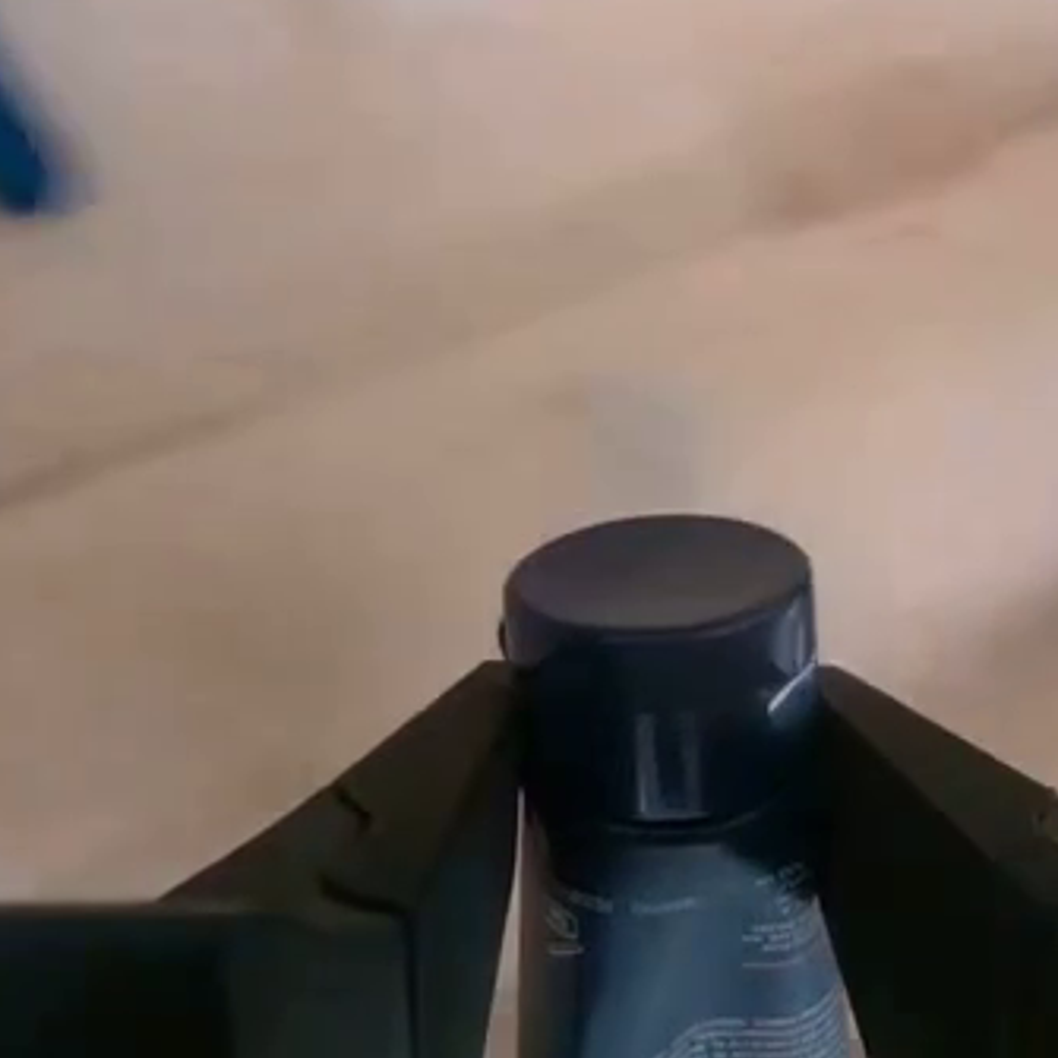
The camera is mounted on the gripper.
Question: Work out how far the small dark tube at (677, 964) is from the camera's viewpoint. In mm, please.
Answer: 91 mm

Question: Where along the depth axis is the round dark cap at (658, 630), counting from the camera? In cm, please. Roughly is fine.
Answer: 8 cm

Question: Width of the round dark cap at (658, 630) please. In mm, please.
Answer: 26 mm

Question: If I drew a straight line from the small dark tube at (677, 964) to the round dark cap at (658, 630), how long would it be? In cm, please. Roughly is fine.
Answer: 3 cm

